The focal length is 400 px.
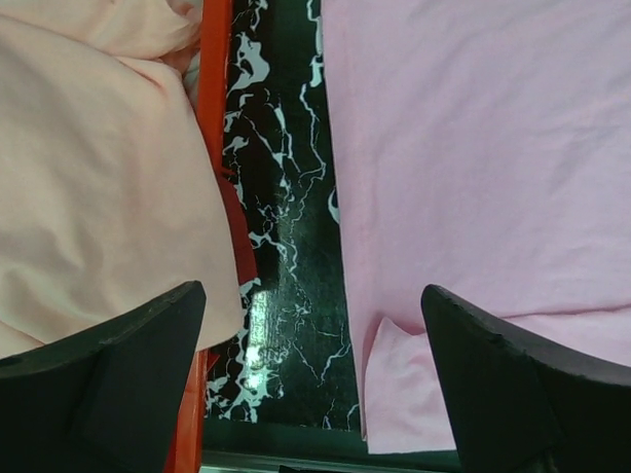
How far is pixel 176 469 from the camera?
0.25 m

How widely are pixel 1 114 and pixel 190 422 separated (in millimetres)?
206

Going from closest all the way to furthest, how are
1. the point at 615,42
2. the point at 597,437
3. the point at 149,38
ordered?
1. the point at 597,437
2. the point at 149,38
3. the point at 615,42

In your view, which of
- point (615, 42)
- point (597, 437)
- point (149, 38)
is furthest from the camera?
point (615, 42)

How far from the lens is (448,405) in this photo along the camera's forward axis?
4.81 inches

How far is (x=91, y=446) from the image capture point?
0.08m

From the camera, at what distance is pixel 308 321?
32.2 cm

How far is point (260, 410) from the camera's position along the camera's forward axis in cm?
32.9

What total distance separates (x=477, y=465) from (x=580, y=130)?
28.8 cm

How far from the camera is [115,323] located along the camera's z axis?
0.10m

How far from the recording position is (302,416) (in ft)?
1.07

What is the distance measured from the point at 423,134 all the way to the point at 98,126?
222mm

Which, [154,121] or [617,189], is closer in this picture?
[154,121]

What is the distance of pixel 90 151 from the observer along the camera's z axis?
0.751 feet

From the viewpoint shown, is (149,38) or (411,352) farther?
(411,352)

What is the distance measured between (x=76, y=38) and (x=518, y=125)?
305 millimetres

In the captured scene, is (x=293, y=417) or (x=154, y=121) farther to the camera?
(x=293, y=417)

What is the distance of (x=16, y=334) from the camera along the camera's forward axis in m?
0.22

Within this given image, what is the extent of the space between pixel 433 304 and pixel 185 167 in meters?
0.16

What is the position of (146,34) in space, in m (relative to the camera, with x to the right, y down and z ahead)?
(-0.104, -0.124, 0.248)

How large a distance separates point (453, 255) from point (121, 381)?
10.59 inches

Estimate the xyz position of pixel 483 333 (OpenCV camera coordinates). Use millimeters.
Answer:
(42, 24, 98)

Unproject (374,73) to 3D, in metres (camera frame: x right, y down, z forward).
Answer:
(0.045, -0.124, 0.305)
